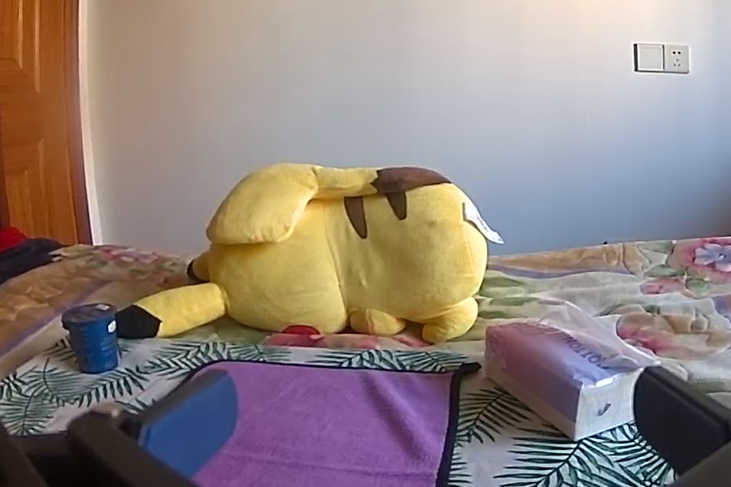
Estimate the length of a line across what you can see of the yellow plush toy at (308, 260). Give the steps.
Real size ≈ 21.0 cm
Edges: (308, 325), (310, 164)
Size in the image = √((310 - 308)² + (325 - 164)²) = 161 px
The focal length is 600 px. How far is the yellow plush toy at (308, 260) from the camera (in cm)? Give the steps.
Depth = focal length × real size / size in the image = 600 × 21.0 / 161 = 78.3 cm
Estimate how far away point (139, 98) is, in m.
1.784
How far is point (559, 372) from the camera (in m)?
0.479
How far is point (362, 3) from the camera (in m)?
1.663
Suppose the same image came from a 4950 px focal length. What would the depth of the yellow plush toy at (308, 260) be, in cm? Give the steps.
Depth = focal length × real size / size in the image = 4950 × 21.0 / 161 = 645.7 cm
